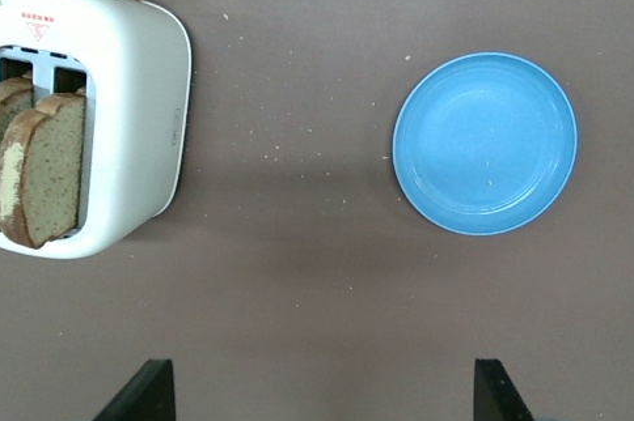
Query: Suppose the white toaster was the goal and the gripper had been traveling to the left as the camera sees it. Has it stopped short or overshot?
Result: Stopped short.
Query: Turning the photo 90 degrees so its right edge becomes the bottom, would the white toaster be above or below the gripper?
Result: Above.
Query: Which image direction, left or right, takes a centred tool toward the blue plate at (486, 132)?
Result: Right.
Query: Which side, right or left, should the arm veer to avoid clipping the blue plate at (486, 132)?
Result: Left.
